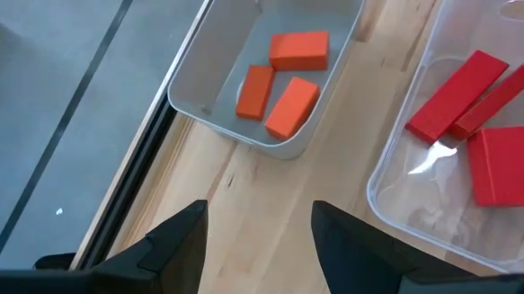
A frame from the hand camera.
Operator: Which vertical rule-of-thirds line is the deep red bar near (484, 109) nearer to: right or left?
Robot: Right.
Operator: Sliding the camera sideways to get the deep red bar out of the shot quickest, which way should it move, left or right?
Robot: Left.
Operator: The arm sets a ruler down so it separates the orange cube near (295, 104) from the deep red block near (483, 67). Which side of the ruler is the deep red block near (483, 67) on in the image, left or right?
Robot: Right.
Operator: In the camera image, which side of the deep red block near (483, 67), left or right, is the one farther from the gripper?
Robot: Right.
